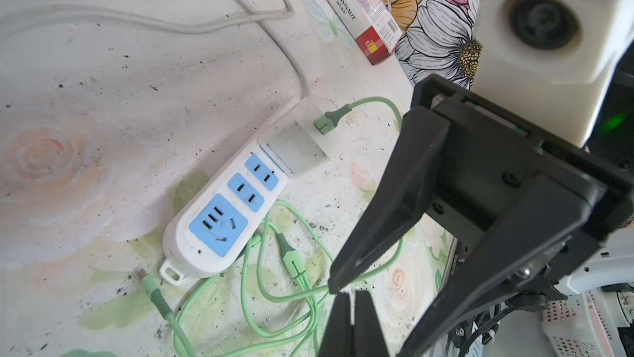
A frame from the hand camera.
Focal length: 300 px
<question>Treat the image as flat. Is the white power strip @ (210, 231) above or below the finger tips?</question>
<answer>In the image, the white power strip @ (210, 231) is above the finger tips.</answer>
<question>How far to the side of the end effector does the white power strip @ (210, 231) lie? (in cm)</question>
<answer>Taken left-right from the claw, the white power strip @ (210, 231) is located 10.9 centimeters to the left.</answer>
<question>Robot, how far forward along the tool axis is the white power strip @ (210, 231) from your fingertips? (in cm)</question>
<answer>Looking down the gripper's axis, the fingertips are behind the white power strip @ (210, 231) by 10.9 centimeters.</answer>
